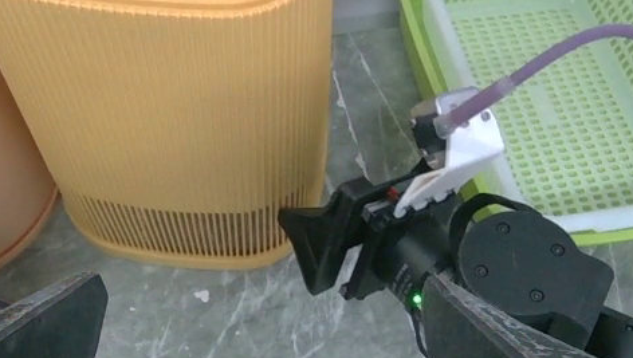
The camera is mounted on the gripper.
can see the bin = Yes
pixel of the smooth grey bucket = No smooth grey bucket in view
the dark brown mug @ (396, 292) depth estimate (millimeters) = Not visible
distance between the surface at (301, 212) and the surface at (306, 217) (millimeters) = 9
